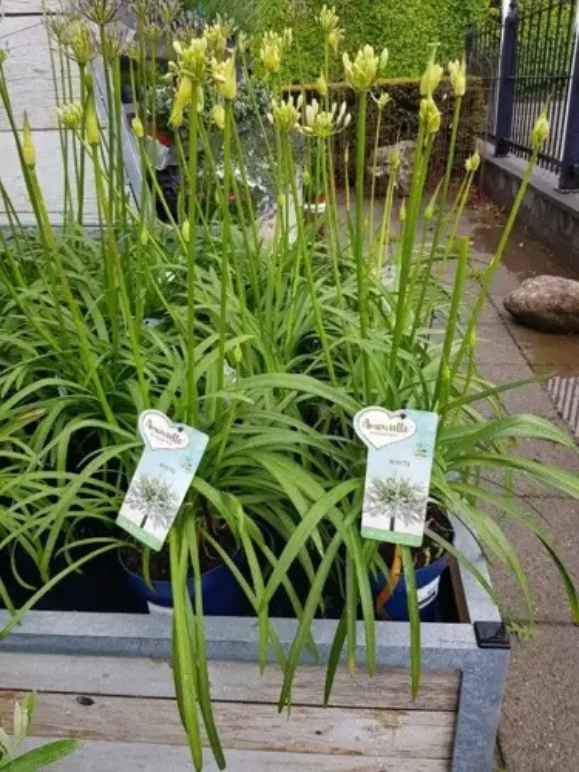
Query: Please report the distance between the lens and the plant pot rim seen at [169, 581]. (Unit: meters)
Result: 1.68 meters
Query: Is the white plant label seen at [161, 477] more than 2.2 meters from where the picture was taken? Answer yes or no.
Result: No
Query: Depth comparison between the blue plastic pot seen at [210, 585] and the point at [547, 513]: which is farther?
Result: The point at [547, 513]
